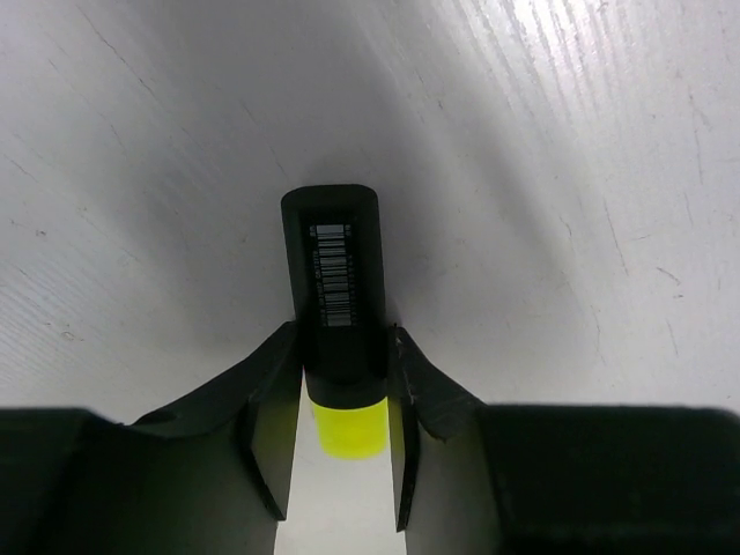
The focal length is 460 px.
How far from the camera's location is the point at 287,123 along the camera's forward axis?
10.7 cm

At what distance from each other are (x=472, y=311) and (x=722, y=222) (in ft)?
0.234

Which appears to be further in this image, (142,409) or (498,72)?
(142,409)

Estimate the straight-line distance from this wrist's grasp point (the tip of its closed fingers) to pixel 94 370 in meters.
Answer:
0.096

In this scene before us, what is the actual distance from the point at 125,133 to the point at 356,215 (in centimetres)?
5.9

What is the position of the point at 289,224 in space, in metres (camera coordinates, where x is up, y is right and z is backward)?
(0.014, -0.018, -0.113)

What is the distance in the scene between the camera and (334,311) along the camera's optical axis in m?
0.124

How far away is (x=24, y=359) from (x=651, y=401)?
23.5 centimetres

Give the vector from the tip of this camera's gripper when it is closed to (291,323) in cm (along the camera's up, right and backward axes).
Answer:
(0.4, -1.6, 0.7)

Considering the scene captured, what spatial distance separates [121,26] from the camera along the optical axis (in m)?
0.094

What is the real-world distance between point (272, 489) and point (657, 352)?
0.134m

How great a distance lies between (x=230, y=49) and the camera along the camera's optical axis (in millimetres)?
97

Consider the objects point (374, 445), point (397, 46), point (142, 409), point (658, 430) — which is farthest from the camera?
point (142, 409)

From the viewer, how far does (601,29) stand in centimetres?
9.3

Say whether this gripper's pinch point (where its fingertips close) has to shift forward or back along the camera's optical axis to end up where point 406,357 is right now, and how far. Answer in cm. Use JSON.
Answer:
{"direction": "back", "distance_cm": 3.7}

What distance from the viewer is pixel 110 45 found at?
9.6 centimetres

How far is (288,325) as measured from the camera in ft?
0.463

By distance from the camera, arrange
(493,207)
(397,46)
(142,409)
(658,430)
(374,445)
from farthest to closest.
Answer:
1. (142,409)
2. (374,445)
3. (493,207)
4. (397,46)
5. (658,430)

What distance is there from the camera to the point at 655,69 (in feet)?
0.321

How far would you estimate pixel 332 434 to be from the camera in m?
0.149

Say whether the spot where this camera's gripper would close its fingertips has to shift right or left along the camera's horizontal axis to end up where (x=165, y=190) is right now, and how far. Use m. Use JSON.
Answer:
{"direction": "left", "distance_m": 0.046}

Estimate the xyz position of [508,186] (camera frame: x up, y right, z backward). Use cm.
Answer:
(2.4, 3.8, -11.6)

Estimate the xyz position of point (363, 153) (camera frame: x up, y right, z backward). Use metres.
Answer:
(0.032, 0.001, -0.111)

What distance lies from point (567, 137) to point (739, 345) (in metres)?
0.107

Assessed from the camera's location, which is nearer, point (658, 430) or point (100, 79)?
point (658, 430)

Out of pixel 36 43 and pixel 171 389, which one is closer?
pixel 36 43

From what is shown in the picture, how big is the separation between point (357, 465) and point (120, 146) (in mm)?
161
